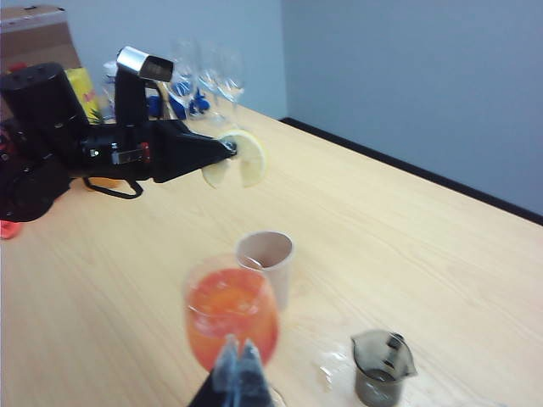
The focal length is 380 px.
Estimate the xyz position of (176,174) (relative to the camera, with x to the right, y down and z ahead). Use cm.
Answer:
(-10.0, -2.8, 38.7)

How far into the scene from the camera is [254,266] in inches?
20.08

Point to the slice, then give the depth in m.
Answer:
[244, 158], 0.392 m

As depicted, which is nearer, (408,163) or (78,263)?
(78,263)

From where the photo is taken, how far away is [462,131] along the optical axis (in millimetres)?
1881

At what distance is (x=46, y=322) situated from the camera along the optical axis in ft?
1.735

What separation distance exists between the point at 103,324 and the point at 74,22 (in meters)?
1.756

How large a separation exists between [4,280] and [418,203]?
70.0 cm

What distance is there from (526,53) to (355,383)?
161.5cm

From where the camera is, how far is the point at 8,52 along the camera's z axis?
0.917 m

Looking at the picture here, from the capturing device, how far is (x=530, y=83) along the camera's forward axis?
155.2 cm

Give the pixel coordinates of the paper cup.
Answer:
(265, 265)

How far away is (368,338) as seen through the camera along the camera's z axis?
41.3 centimetres

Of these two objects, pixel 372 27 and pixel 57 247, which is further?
pixel 372 27

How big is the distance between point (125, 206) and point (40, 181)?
1.292ft

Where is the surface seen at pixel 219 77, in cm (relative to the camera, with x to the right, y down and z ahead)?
(-14.4, -31.4, 97.4)

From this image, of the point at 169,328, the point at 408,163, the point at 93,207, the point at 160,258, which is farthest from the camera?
the point at 408,163

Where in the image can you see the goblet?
(231, 318)

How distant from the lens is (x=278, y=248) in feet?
1.678

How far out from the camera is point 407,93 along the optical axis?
201.9cm
